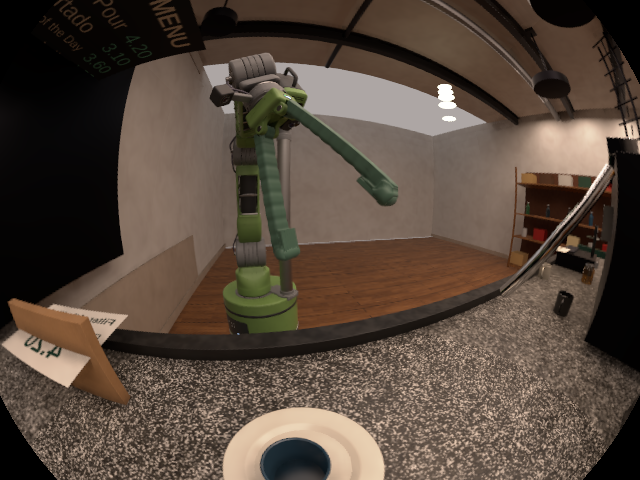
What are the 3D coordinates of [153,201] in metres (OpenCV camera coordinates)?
(-2.036, -0.471, 2.042)

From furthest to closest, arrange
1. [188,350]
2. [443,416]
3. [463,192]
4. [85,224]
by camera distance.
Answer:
[463,192] > [85,224] > [188,350] > [443,416]

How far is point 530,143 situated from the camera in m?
3.583

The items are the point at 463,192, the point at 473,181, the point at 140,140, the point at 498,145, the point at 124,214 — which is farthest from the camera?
the point at 463,192

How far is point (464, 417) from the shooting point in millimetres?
255

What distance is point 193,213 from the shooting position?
360.9cm

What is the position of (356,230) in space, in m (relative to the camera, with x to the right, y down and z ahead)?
(1.322, -0.344, 7.689)

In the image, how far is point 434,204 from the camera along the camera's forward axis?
8.314m

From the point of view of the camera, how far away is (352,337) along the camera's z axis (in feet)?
1.772

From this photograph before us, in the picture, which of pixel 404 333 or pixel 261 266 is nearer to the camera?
pixel 404 333

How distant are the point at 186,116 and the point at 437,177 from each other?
29.420 feet

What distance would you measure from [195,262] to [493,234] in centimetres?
834.3

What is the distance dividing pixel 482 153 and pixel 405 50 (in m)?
5.003

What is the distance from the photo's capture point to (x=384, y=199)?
0.673ft

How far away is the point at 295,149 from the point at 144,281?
19.826ft

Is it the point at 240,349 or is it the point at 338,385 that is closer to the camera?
the point at 338,385

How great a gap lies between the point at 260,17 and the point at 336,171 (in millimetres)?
5495

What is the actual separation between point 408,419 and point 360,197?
7.542 m

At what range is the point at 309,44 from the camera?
8.965 ft

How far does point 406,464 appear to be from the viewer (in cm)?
19.2

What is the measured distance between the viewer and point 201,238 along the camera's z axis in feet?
13.468

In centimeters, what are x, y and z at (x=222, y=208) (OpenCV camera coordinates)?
(-314.7, -101.7, 638.7)
